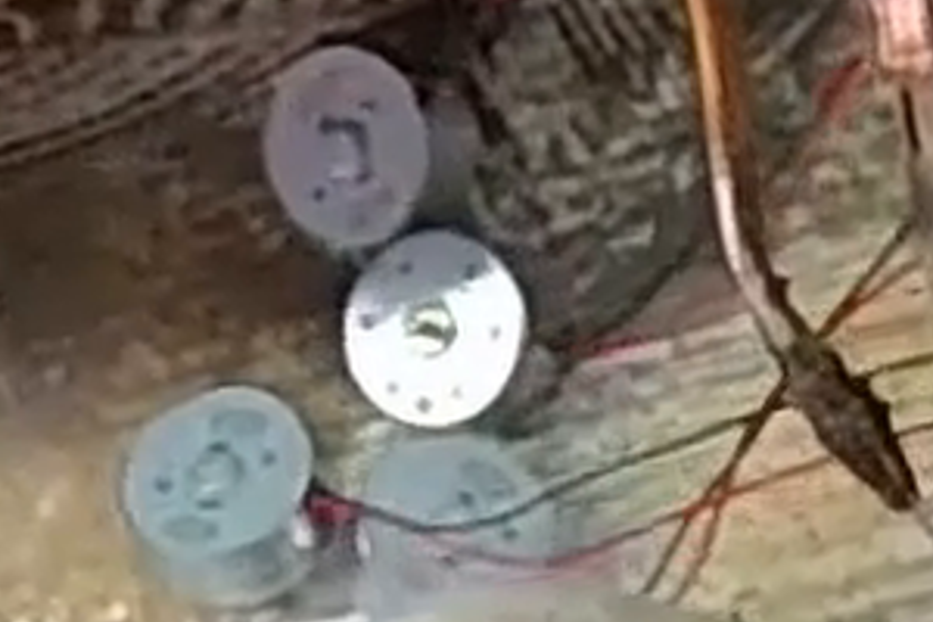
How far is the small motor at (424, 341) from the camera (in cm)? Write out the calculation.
Opposite edges: (435, 228), (435, 430)
Actual span ≈ 2.5 cm
Apparent span = 430 - 228 = 202 px
Focal length ≈ 2440 px
Distance from the camera = focal length · actual span / apparent span = 2440 · 2.5 / 202 = 30.2 cm
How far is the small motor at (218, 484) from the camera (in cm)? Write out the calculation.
Opposite edges: (229, 384), (229, 610)
Actual span ≈ 2.8 cm
Apparent span = 610 - 384 = 226 px
Distance from the camera = focal length · actual span / apparent span = 2440 · 2.8 / 226 = 30.2 cm
